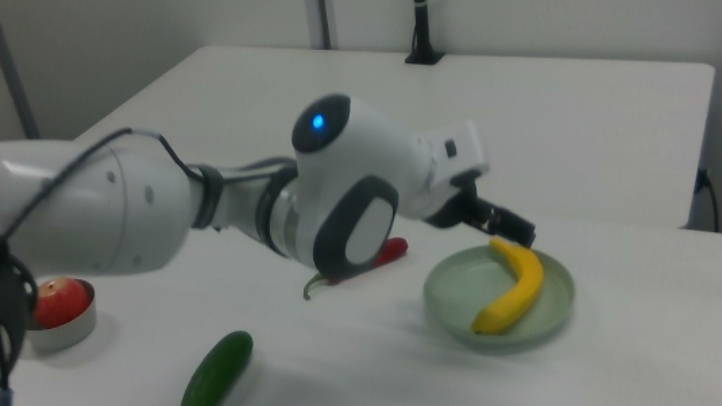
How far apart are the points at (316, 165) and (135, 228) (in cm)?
21.1
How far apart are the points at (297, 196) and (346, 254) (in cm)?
7.5
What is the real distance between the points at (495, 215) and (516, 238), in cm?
3.8
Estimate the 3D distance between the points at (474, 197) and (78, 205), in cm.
46.7
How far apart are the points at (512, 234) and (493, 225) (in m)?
0.03
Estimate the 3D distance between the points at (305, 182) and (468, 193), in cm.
21.3
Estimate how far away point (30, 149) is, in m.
0.61
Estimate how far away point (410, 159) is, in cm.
82.5
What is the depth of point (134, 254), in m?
0.64
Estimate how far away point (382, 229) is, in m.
0.81
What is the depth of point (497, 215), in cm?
90.7
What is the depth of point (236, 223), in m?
0.86
